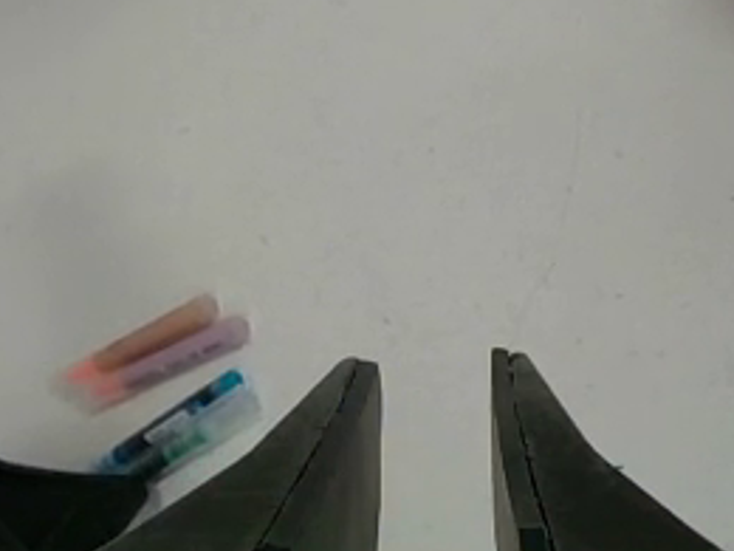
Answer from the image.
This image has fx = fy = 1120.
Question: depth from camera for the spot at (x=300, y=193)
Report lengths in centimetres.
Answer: 46.8

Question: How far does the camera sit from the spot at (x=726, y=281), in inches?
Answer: 13.2

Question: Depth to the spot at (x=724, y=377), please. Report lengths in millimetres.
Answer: 332

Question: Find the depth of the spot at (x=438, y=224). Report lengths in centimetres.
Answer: 41.5

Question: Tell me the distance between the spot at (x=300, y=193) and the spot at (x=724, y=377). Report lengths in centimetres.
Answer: 20.3

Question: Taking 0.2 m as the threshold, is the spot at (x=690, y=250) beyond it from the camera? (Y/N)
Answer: Y.

